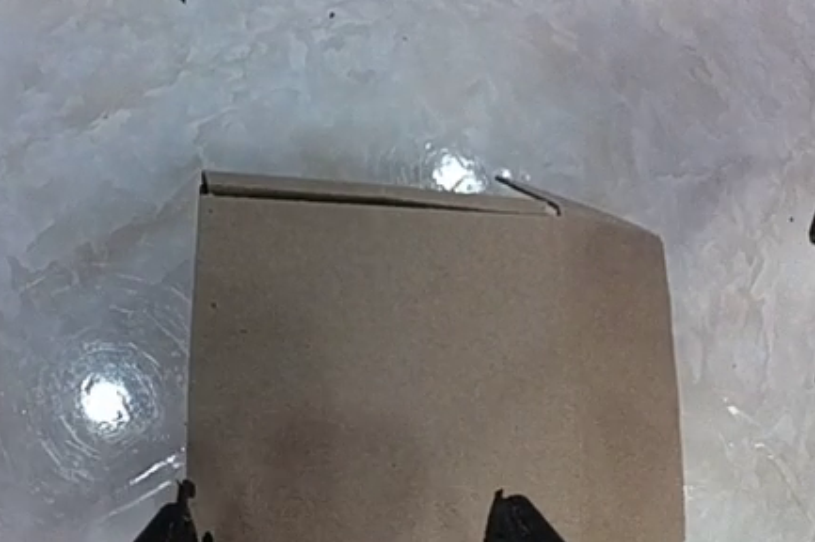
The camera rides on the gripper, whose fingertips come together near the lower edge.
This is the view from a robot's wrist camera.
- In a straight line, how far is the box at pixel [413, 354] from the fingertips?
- Distance from the fingertips to the box at pixel [413, 354]: 7.4cm.
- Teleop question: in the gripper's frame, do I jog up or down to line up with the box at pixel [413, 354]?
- It's down.
